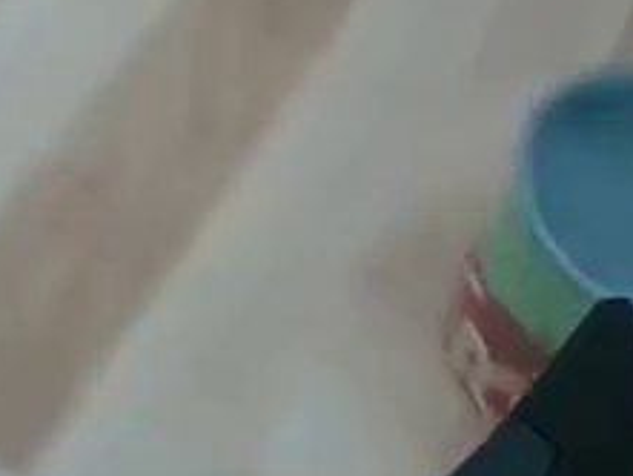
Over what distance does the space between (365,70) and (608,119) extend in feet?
0.36

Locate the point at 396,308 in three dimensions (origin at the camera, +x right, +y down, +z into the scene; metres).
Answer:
(0.023, 0.019, 0.255)

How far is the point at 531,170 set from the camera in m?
0.19

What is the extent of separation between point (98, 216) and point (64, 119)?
3.2 cm

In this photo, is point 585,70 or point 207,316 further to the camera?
point 585,70

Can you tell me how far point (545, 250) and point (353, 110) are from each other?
0.11 metres

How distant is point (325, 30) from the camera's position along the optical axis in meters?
0.29

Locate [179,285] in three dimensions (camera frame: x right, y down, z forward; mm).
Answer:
(-33, 12, 254)

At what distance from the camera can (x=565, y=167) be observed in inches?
7.40

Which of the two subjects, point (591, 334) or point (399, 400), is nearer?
point (591, 334)

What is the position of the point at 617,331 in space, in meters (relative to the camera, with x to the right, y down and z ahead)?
(0.030, 0.009, 0.088)

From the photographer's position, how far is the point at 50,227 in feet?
0.85

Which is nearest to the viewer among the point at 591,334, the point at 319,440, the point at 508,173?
the point at 591,334

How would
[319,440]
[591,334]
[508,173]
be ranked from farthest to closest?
[508,173] > [319,440] > [591,334]

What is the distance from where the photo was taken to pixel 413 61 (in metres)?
0.29

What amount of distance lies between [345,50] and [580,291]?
5.41 inches

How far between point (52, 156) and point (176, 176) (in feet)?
0.10

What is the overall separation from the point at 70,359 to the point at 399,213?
9.1 cm

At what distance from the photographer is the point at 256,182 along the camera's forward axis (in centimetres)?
26.8

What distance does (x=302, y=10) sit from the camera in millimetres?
296

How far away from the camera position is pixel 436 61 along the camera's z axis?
292 mm

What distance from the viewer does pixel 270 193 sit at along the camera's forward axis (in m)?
0.27
